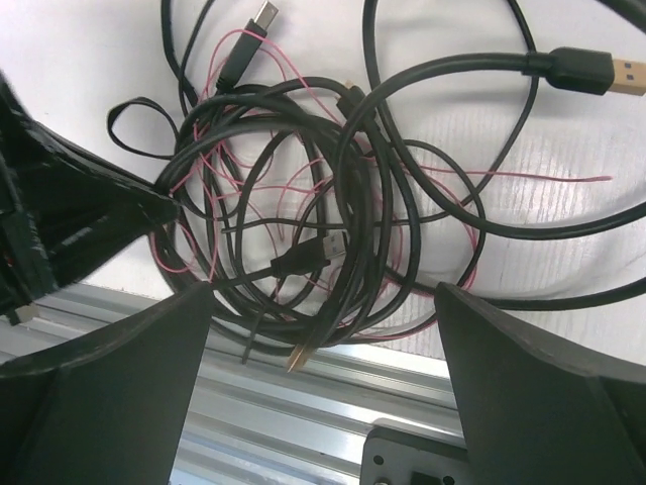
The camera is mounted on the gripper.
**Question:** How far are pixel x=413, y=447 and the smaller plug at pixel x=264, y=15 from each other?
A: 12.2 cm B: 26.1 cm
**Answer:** B

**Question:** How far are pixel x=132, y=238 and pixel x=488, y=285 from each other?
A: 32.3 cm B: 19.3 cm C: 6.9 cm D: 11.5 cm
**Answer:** B

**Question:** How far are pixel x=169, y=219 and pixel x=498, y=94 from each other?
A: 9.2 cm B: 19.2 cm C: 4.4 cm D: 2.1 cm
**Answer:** B

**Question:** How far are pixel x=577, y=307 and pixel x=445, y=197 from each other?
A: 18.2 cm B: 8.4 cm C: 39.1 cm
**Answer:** B

